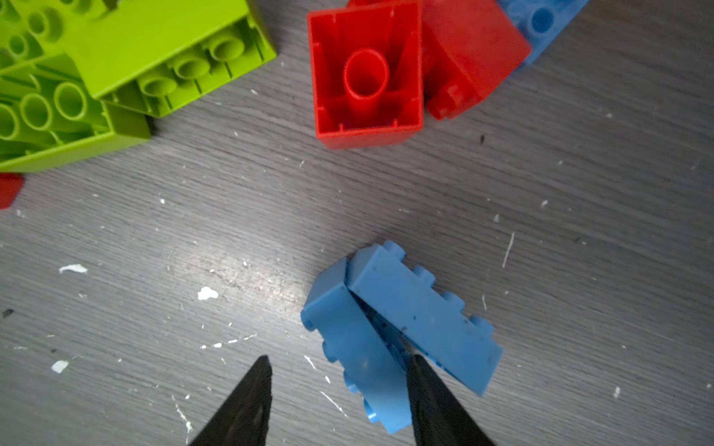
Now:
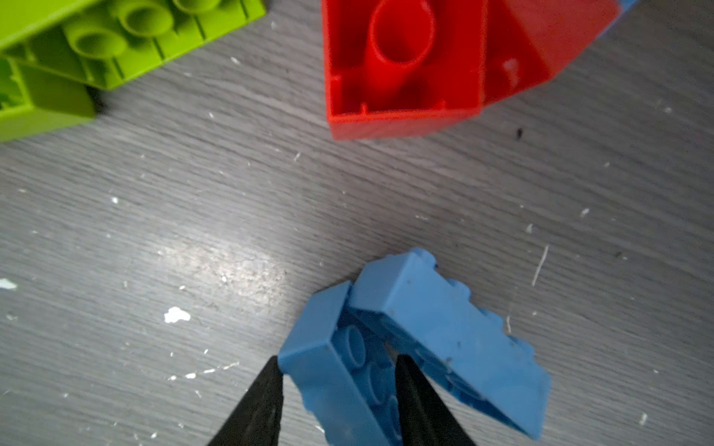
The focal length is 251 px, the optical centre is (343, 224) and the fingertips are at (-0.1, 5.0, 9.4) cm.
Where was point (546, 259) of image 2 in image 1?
[513, 244]
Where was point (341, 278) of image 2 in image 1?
[338, 261]
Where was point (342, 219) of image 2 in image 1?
[338, 212]
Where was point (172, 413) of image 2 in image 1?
[202, 377]
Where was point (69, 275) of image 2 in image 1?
[126, 261]
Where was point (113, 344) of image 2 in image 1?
[158, 317]
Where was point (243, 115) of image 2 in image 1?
[259, 133]
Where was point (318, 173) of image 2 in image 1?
[318, 176]
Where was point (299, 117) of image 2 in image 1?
[303, 132]
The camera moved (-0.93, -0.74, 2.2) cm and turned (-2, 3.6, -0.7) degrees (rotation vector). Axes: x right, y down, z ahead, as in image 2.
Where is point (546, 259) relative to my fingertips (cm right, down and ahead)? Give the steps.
Same point in image 1: (513, 244)
Lens distortion: small
Without the rotation = (513, 244) rotated by (2, -3.6, 0.7) degrees = (490, 236)
Parallax in x = 490 - 546 = -56 px
Pixels from centre = 490 - 343 = 147 px
Depth = (focal length * move right - pixels from centre * move ahead) / parallax = (251 * (-0.93) - 147 * 2.2) / (-56) = (-233.43 - 323.4) / (-56) = -556.83 / (-56) = 9.9 cm
Right of the camera = (x - centre x) * depth / focal length = (546 - 343) * 9.9 / 251 = 8.0 cm
Down from the camera = (y - centre y) * depth / focal length = (259 - 224) * 9.9 / 251 = 1.4 cm
From the fingertips = (right, down, depth) - fingertips = (8.0, 1.4, 9.9) - (-0.1, 5.0, 9.4) = (8.1, -3.6, 0.5) cm
Would closing now pinch that exact spot? no
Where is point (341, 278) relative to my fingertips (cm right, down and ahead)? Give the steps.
Same point in image 1: (338, 261)
Lens distortion: small
Without the rotation = (338, 261) rotated by (2, -3.6, 0.7) degrees = (322, 252)
Parallax in y = 252 - 278 = -26 px
Pixels from centre = 252 - 224 = 28 px
Depth = (focal length * move down - pixels from centre * move ahead) / parallax = (251 * (-0.74) - 28 * 2.2) / (-26) = (-185.74 - 61.6) / (-26) = -247.34 / (-26) = 9.5 cm
Right of the camera ≈ 0.0 cm
Down from the camera ≈ 1.9 cm
From the fingertips = (right, down, depth) - fingertips = (0.0, 1.9, 9.5) - (-0.1, 5.0, 9.4) = (0.1, -3.1, 0.1) cm
Would closing now pinch that exact spot? no
